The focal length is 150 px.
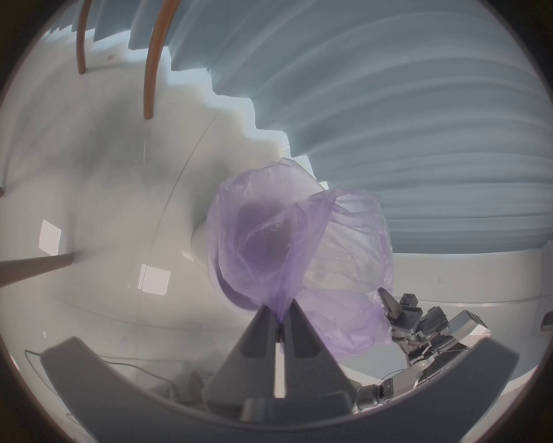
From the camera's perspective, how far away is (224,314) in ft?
1.406

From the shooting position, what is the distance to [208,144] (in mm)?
415

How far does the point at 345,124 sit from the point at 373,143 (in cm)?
14.8

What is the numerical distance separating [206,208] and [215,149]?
0.642ft

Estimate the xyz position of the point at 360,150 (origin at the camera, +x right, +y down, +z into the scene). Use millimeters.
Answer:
(356, -302, 544)

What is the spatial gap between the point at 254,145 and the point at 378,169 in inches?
21.97

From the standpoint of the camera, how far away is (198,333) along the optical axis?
359 mm

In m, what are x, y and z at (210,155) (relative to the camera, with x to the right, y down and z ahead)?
(-0.208, -0.209, 0.420)

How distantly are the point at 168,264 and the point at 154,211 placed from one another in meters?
0.141

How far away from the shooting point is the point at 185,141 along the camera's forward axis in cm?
36.4

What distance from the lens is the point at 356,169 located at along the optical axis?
637 millimetres

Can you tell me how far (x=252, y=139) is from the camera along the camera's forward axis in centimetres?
53.3

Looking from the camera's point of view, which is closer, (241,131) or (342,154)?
(241,131)

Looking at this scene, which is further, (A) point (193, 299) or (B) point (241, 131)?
(B) point (241, 131)

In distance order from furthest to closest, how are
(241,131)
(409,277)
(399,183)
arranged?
(409,277)
(399,183)
(241,131)

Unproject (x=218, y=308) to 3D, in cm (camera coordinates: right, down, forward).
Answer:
(-18.5, 27.7, 41.9)

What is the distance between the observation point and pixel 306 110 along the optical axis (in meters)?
0.479

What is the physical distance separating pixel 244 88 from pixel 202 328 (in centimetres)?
79.6

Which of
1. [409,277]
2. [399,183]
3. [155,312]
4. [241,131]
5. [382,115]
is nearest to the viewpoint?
[155,312]

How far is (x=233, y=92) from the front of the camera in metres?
0.404

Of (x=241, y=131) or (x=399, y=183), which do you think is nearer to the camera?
(x=241, y=131)

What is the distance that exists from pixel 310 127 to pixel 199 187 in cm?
47.2

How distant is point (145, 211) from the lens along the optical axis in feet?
0.976
